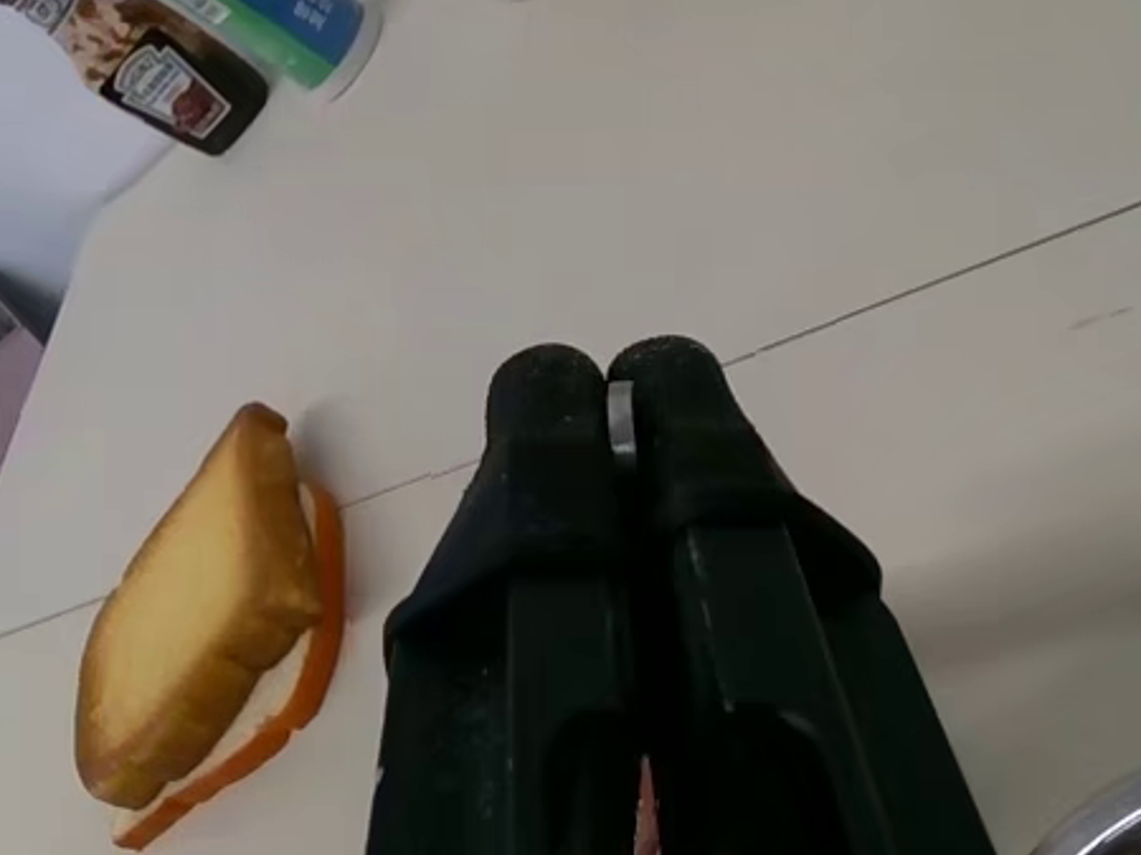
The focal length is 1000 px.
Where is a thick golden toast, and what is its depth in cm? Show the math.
Position in the image: (216, 597)
Edges: (85, 785), (297, 488)
Size in the image = sqrt((297 - 85)^2 + (785 - 488)^2) = 365 px
Physical size: about 13.5 cm
Depth = focal length * physical size / size in the image = 1000 * 13.5 / 365 = 37.0 cm
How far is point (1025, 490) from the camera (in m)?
0.202
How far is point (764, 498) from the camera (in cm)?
6.8
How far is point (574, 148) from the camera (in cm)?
37.9
